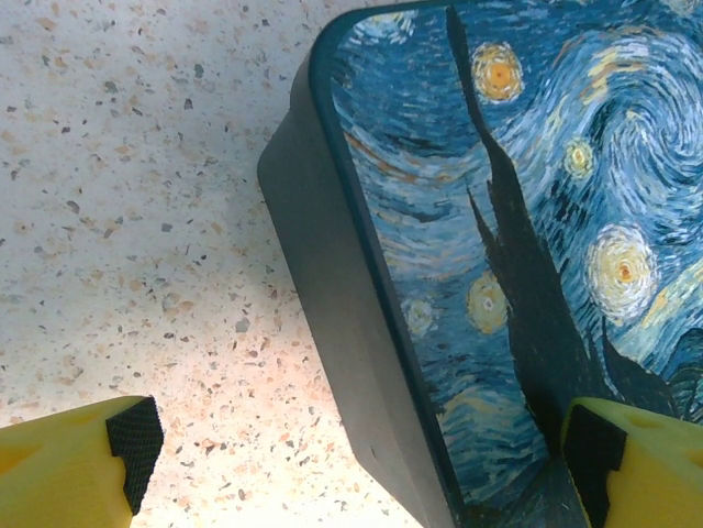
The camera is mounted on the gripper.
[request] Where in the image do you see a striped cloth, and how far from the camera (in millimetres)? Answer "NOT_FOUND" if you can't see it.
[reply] NOT_FOUND
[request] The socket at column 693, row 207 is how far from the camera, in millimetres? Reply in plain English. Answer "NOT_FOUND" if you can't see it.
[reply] NOT_FOUND
[request] table visible? Reply YES or NO.
[reply] YES
[request] Give a pixel on the painted box, and its distance along the optical axis in millimetres. Answer "NOT_FOUND" if you can't see it.
[reply] column 516, row 220, 92 mm
